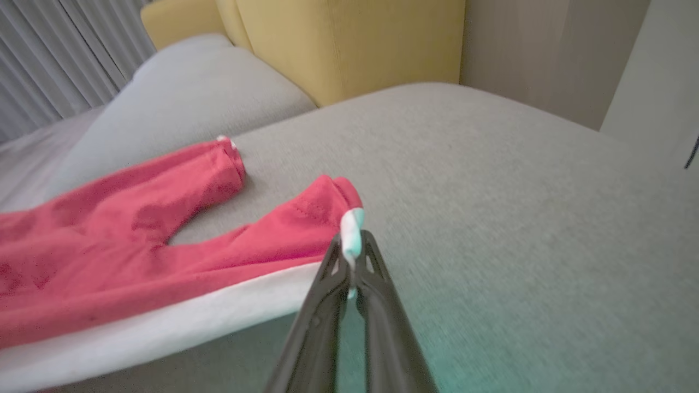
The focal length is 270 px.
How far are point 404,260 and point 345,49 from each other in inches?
17.64

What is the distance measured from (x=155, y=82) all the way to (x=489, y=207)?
1.028 m

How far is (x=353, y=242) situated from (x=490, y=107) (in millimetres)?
290

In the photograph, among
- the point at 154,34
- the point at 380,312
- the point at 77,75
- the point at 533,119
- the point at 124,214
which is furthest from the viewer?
the point at 77,75

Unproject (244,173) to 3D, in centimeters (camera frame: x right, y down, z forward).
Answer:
(-9.9, -4.3, 25.6)

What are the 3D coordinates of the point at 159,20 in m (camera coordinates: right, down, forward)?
(-1.574, -1.642, 2.144)

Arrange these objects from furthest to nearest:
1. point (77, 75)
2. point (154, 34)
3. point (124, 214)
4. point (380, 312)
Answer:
point (77, 75)
point (154, 34)
point (124, 214)
point (380, 312)

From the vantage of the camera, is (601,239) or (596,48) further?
(596,48)

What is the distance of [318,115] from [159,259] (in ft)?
0.842

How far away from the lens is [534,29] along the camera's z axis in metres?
0.437

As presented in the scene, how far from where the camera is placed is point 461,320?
133mm

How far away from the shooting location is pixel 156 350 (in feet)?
0.318

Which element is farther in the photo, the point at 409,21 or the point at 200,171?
the point at 409,21

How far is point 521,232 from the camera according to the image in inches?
6.41

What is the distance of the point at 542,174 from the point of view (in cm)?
19.7

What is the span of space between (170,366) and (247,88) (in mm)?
609

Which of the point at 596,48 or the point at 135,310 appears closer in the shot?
the point at 135,310

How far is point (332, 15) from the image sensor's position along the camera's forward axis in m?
0.438

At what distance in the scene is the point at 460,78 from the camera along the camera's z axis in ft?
1.978

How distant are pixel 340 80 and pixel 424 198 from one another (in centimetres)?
40.3

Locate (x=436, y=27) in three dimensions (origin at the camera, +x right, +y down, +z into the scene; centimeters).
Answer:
(16.1, -35.8, 49.4)

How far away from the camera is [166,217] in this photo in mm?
199

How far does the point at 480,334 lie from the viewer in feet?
0.418
